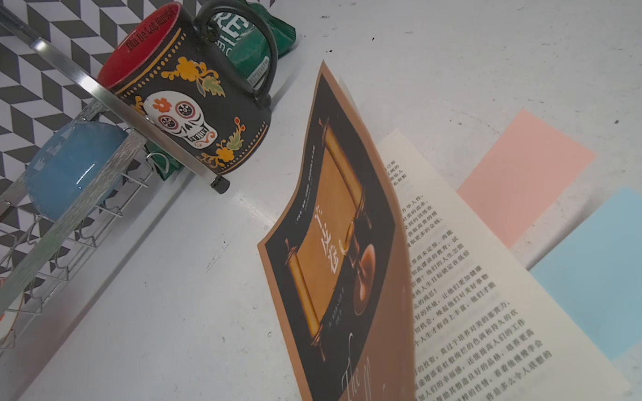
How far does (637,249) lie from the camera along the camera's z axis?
0.130 metres

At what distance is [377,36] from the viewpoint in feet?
1.110

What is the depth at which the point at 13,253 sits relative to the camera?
0.471 metres

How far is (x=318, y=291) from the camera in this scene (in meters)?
0.219

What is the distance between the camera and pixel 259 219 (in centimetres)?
30.5

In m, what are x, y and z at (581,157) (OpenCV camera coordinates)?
(0.153, -0.024, 0.166)

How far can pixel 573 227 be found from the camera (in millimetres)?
151

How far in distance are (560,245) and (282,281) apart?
190 mm

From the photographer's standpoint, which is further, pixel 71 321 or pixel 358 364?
pixel 71 321

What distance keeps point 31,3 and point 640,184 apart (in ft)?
1.949

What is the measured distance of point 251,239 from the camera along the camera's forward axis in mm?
297

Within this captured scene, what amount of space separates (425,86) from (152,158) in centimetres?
30.7

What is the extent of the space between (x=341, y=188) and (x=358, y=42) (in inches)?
8.36

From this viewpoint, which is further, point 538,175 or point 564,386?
point 538,175

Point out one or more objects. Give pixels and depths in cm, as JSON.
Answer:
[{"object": "blue sticky note", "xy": [631, 270], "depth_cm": 12.8}, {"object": "pink sticky note", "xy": [524, 172], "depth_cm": 18.0}]

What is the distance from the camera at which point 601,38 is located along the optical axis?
0.644 feet

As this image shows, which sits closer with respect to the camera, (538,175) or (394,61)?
(538,175)

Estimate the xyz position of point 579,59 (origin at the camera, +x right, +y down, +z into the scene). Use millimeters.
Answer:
(175, -90, 197)
